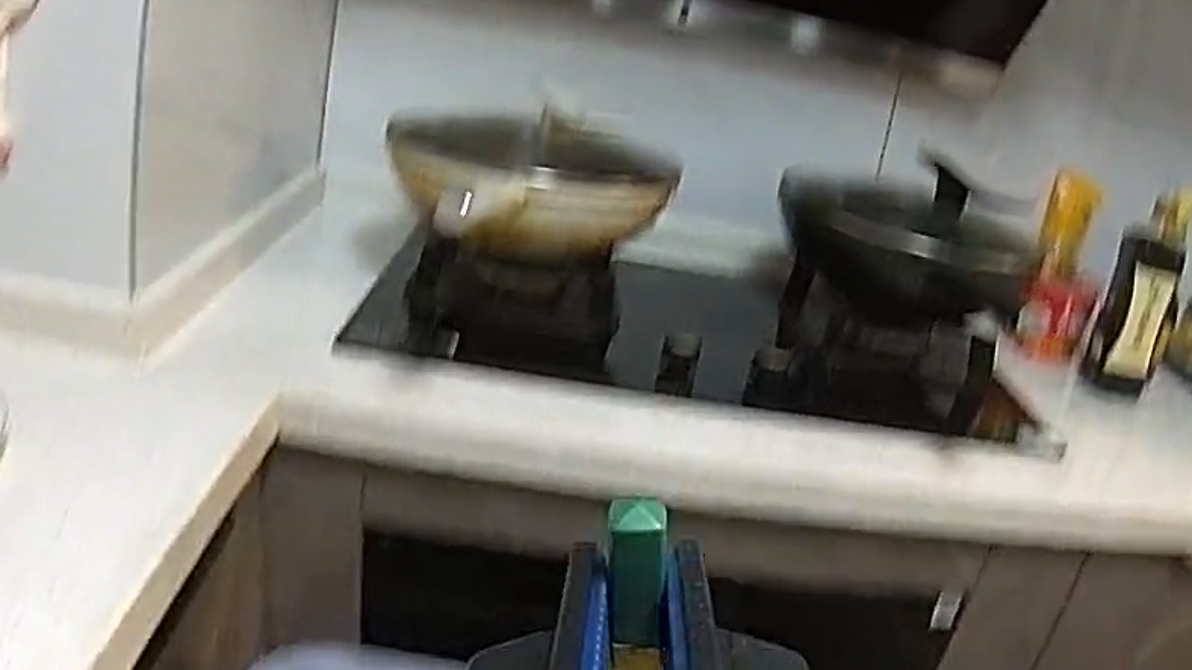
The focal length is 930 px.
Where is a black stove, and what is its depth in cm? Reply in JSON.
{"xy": [611, 322], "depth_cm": 101.0}
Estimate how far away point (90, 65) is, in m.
0.648
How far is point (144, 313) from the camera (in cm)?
73.1
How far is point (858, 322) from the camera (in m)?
1.064
